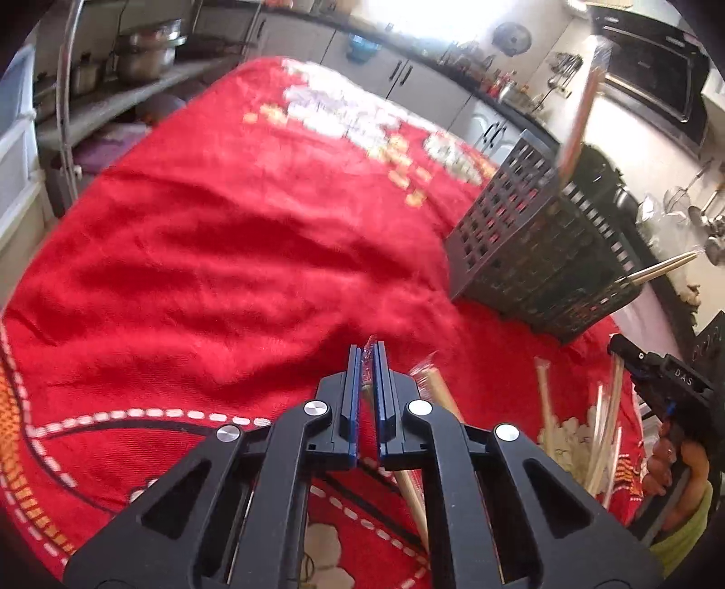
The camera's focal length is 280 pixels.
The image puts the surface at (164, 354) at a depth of 9 centimetres.
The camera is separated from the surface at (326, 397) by 8 centimetres.
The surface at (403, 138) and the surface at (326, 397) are 35 centimetres apart.
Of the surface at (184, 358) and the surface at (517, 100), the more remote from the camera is the surface at (517, 100).
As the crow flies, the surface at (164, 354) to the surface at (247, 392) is 4 centimetres.
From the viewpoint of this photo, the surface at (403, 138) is 34 centimetres away.
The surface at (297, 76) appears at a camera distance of 32 centimetres.
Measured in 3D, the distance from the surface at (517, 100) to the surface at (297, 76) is 143 centimetres.
